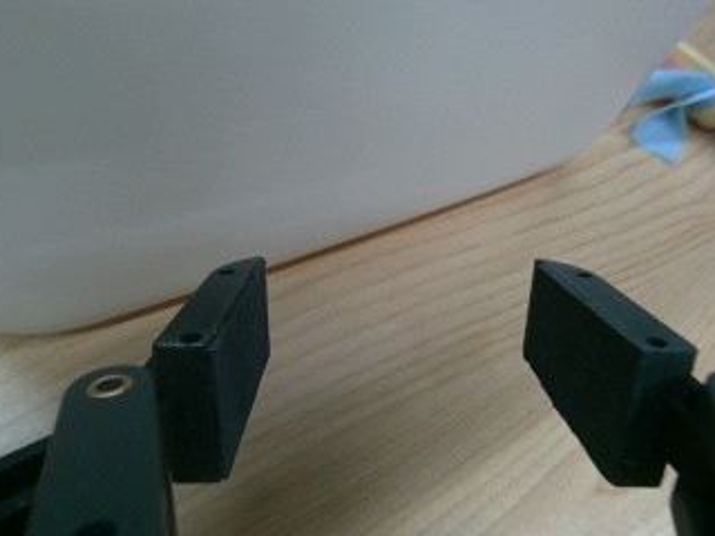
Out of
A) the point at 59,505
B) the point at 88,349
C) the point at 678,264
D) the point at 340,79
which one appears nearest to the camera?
the point at 59,505

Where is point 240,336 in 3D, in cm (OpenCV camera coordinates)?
(-2.0, 1.2, 8.3)

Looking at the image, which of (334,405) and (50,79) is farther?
(334,405)

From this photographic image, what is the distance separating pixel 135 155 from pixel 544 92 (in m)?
0.113

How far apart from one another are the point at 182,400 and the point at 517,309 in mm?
130

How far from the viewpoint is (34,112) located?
72mm

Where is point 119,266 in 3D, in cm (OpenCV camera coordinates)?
(-5.6, 0.0, 11.3)

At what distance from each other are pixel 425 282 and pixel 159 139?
0.105m

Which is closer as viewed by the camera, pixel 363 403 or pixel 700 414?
pixel 700 414

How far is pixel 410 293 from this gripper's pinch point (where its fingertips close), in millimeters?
53

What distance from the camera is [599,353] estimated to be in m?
0.080

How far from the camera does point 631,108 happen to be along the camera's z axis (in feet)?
0.836

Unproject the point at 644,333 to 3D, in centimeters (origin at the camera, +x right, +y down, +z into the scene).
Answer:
(4.4, 1.0, 7.4)

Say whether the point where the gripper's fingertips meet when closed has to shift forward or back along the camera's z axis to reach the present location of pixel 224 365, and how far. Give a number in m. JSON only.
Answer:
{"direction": "back", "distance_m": 0.039}

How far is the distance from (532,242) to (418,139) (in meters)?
0.083

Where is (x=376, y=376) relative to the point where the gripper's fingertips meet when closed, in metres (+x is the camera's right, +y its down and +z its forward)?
(-0.002, 0.025, 0.034)

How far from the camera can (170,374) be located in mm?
70

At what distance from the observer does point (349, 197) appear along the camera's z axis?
13.7cm

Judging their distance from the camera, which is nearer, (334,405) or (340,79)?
(340,79)

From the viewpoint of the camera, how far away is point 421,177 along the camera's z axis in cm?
14.8

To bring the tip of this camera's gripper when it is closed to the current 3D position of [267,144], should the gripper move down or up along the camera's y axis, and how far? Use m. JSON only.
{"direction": "up", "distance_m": 0.033}

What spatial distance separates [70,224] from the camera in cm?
9.4

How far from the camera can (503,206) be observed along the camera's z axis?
19.7cm

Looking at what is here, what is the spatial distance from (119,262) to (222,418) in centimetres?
5.7

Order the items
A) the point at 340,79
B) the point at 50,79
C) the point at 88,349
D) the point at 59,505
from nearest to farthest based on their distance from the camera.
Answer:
the point at 59,505
the point at 50,79
the point at 340,79
the point at 88,349

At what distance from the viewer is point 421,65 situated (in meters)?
0.104

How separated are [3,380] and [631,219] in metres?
0.231
